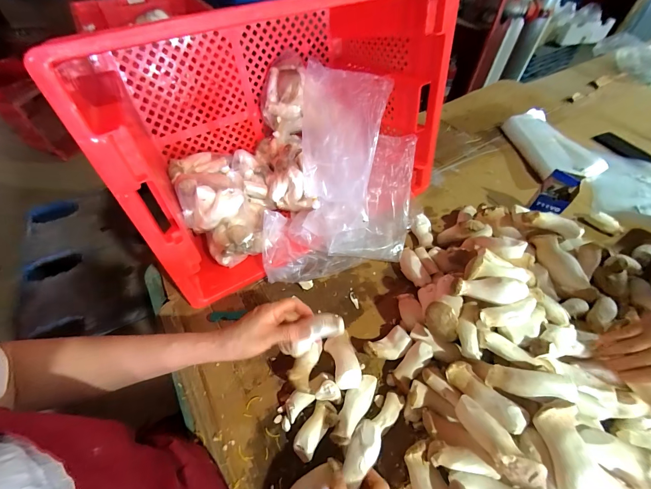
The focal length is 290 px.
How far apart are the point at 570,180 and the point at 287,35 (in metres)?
0.71

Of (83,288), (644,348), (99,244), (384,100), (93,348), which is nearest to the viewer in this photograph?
(93,348)

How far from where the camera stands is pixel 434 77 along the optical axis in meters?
0.59

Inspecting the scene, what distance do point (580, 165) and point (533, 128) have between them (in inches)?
7.21

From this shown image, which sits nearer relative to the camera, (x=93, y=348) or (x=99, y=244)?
(x=93, y=348)

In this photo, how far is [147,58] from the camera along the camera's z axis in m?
0.57

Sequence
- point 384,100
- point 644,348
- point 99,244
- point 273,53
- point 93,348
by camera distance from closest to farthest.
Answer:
1. point 93,348
2. point 644,348
3. point 384,100
4. point 273,53
5. point 99,244

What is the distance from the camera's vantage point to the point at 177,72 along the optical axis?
23.79 inches

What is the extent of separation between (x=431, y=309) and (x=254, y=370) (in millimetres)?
313

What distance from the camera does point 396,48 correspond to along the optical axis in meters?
0.63

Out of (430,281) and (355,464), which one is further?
(430,281)

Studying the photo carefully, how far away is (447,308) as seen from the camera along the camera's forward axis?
44.1 centimetres

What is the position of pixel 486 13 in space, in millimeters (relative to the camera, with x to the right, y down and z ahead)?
(1005, -1441, 1808)

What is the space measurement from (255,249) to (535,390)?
49.5cm

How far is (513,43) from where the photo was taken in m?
1.79

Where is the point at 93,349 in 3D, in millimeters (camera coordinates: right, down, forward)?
(-272, 124, 340)

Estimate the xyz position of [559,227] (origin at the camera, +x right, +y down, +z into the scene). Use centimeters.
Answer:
(44.1, -3.3, 54.7)

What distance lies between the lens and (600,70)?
126.0 centimetres

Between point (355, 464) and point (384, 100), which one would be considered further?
point (384, 100)

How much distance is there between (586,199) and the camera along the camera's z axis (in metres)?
0.76

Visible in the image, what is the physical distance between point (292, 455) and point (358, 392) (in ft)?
0.43

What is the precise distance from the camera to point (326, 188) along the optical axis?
612 millimetres

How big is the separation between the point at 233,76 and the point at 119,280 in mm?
1275
